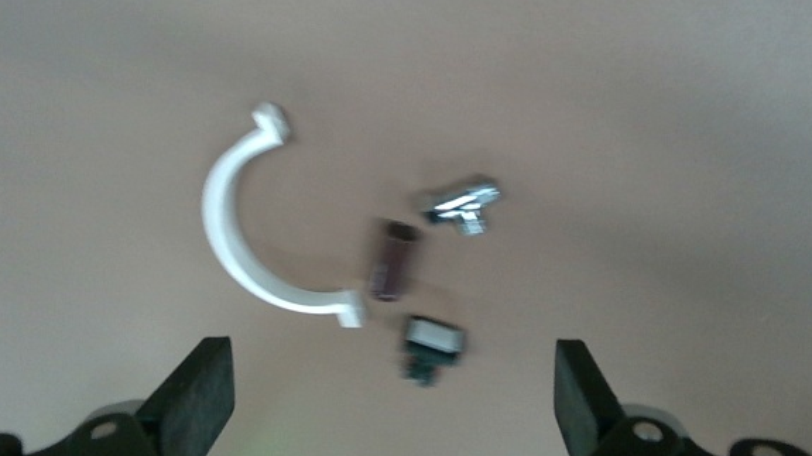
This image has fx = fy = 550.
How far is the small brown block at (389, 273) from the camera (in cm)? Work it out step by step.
Physical span ~ 6.6 cm
Edges: (382, 301), (403, 224)
Apparent span = sqrt((403 - 382)**2 + (301 - 224)**2) = 80 px
Depth = focal length * physical span / apparent span = 550 * 6.6 / 80 = 45.4 cm
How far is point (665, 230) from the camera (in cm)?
42.7
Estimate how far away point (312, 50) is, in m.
0.413
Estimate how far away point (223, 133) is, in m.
0.443
